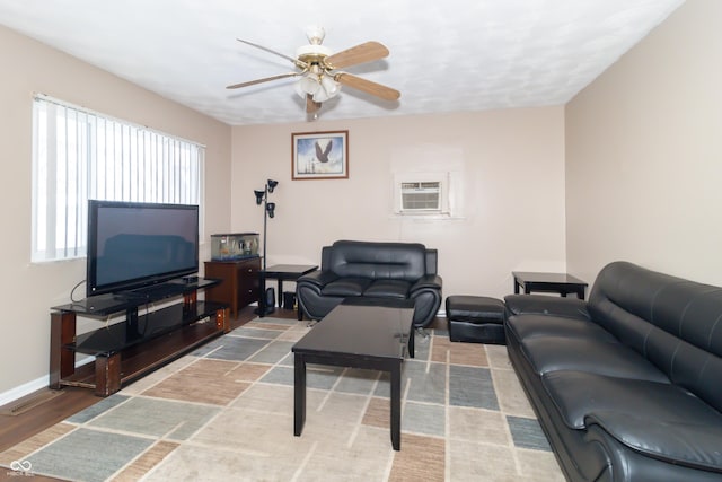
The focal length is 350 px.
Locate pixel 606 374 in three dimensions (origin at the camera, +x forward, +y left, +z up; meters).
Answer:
(1.82, -1.26, -0.69)

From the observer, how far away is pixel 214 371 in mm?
2918

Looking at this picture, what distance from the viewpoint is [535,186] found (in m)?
4.38

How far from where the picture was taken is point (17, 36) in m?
2.53

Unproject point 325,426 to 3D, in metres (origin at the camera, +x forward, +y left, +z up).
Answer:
(2.16, 0.22, -1.14)

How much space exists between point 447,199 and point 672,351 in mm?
3036

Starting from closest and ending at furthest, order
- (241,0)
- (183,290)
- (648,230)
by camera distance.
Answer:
(241,0)
(648,230)
(183,290)

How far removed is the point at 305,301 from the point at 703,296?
3.32 meters

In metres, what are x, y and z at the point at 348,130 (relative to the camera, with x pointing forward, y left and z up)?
(4.86, 0.18, 1.52)

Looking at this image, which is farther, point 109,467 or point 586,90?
point 586,90

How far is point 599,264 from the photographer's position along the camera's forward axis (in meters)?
3.40

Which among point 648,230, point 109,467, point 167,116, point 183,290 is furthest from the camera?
point 167,116

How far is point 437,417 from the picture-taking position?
2271mm

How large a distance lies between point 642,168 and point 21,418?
4641 mm

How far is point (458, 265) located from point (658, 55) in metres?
2.81

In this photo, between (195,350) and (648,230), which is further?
(195,350)

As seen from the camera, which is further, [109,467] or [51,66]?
[51,66]

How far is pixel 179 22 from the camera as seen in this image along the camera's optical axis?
2.44 meters

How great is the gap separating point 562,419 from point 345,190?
3.83 meters

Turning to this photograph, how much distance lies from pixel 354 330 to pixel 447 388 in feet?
2.82

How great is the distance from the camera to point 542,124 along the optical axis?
4324mm

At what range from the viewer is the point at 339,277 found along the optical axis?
4.46m

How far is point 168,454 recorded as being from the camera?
1901 mm
